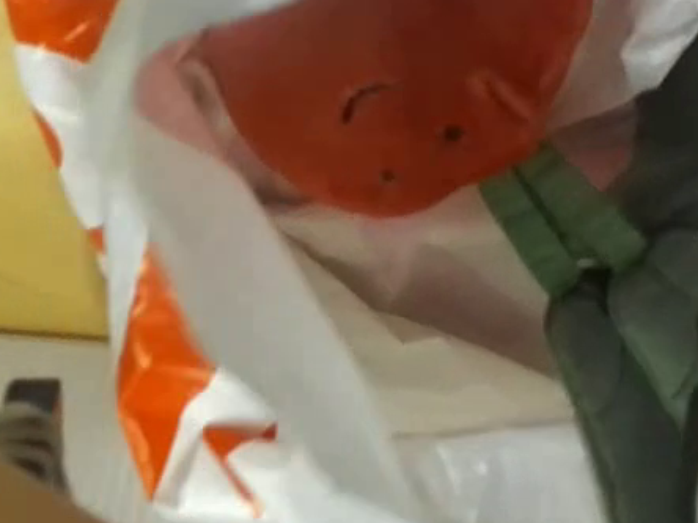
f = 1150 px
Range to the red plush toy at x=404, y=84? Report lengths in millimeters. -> 226
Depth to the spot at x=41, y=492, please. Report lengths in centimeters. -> 10.9
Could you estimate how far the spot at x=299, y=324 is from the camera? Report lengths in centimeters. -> 23.4
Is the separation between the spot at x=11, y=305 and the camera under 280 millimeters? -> No
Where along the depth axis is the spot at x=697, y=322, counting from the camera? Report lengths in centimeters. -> 26.1
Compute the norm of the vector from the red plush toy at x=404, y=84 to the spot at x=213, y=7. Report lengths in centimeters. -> 4.7
